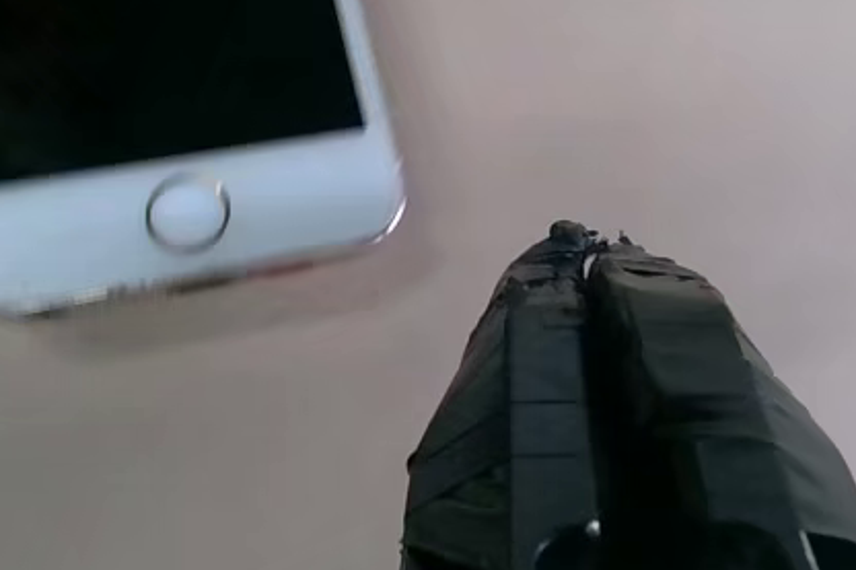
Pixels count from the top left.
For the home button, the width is 0.010 meters.
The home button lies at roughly 0.107 meters from the camera.
